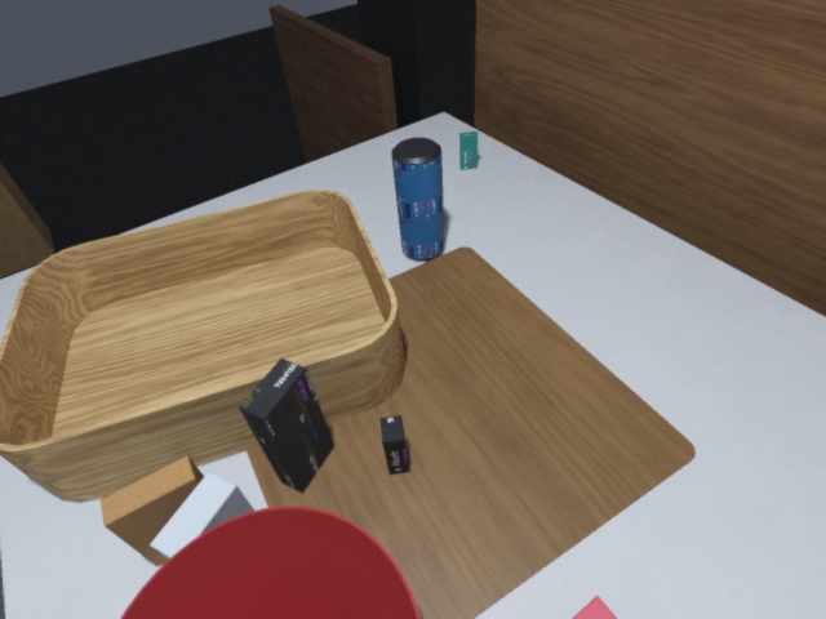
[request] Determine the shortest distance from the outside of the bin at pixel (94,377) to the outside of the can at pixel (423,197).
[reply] 1.9 inches
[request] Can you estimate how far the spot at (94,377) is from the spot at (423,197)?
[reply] 15.1 inches
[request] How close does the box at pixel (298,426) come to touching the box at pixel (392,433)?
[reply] 1.8 inches
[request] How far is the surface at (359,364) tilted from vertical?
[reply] 0 deg
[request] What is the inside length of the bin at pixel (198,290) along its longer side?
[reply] 12.8 inches
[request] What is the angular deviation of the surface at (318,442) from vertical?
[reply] 0 deg
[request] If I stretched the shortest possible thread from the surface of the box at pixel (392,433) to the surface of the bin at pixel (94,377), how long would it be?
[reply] 1.8 inches
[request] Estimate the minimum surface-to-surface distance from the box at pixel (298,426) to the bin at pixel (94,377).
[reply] 0.4 inches
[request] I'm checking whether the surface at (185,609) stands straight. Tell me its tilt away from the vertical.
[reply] 30 deg
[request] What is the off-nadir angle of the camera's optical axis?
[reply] 45 deg
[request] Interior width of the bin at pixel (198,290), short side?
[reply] 9.6 inches
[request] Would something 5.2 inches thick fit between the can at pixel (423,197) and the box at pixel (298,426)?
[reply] yes
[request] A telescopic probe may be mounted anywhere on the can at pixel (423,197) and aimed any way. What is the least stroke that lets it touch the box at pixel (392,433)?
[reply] 9.7 inches
